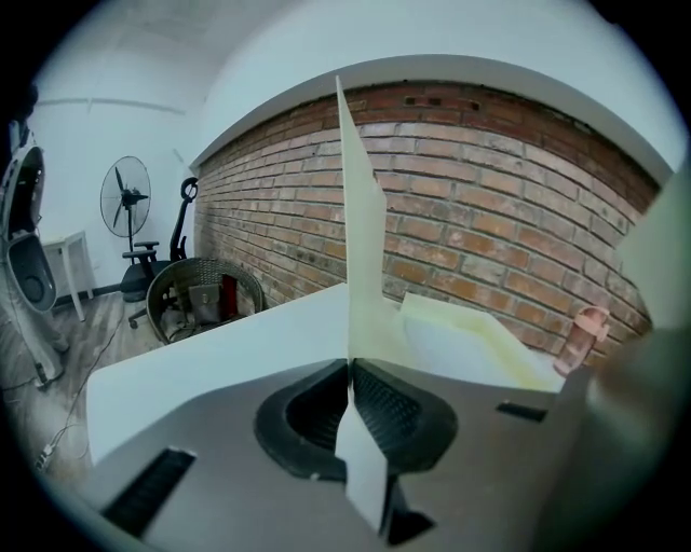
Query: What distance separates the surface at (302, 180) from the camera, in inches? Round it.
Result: 23 inches
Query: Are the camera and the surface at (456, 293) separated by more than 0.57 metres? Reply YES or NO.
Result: NO
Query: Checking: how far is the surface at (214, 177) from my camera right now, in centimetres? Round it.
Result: 103 centimetres
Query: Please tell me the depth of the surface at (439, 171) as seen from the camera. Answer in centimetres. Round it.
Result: 35 centimetres
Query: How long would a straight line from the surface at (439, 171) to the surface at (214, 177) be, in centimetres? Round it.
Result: 164 centimetres
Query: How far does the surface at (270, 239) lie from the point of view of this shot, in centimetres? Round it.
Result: 71 centimetres
